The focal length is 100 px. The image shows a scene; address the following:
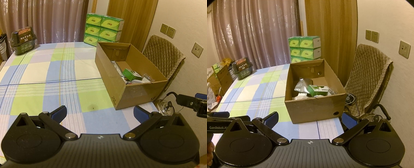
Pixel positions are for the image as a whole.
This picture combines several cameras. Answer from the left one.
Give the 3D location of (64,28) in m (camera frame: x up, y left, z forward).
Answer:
(0.867, 0.603, 1.342)

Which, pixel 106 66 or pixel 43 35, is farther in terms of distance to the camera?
pixel 43 35

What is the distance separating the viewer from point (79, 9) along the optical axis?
3.863ft

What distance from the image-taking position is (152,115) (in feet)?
0.29

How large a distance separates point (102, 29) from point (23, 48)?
1.908ft

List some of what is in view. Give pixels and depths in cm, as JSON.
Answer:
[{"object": "counter", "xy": [34, 71], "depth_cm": 44.5}]

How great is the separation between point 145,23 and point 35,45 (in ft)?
3.39

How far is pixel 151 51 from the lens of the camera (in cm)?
86.8

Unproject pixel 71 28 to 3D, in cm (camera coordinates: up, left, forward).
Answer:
(87.4, 50.1, 138.1)

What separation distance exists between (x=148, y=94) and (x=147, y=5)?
880 mm

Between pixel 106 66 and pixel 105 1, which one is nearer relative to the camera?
pixel 106 66

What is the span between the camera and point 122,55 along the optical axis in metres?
0.61

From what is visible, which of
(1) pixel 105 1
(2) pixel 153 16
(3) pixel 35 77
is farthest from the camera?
(2) pixel 153 16

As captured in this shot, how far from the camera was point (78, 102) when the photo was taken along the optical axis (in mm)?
373

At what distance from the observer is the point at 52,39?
1.41 meters

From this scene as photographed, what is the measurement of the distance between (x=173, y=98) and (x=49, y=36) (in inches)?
72.03

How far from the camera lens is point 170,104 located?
58.3 cm

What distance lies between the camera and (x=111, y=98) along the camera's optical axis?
40.0 cm
